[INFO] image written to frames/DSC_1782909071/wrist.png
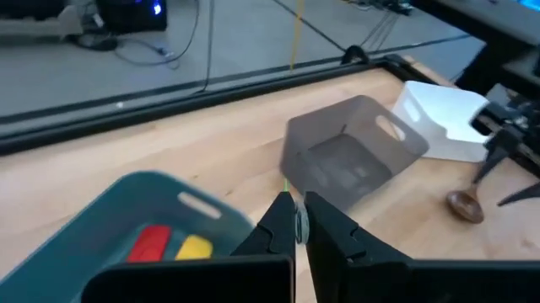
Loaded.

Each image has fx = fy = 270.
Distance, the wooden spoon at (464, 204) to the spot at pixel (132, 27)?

238.6 cm

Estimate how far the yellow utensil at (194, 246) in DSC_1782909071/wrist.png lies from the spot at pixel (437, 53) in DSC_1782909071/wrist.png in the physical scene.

383.8 cm

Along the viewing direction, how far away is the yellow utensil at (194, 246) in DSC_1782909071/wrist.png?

29.2 cm

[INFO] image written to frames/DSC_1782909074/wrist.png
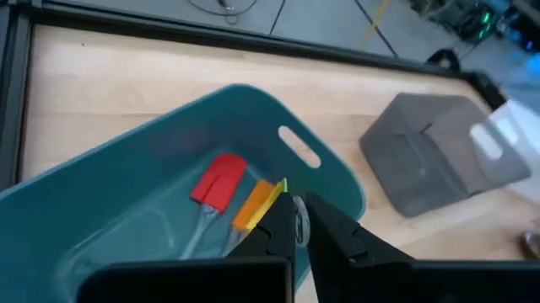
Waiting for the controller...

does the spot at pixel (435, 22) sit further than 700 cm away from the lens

no

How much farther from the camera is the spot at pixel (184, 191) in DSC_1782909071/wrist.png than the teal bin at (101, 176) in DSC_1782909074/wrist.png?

11.4 cm

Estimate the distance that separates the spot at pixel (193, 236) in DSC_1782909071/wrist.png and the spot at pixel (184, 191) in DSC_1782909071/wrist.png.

6.0 cm

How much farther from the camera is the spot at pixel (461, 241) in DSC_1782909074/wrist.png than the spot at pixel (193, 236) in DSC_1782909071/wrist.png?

5.5 cm

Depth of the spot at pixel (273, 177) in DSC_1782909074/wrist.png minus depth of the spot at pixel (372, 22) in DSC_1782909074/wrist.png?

-251.0 cm

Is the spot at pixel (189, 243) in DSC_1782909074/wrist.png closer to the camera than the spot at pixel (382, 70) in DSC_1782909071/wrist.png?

yes

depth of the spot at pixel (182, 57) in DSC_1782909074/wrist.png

31.3 cm

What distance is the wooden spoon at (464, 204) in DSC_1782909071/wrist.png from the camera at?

44.8 cm

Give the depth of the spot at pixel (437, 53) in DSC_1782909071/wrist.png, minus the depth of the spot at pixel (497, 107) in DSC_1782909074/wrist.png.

261.0 cm

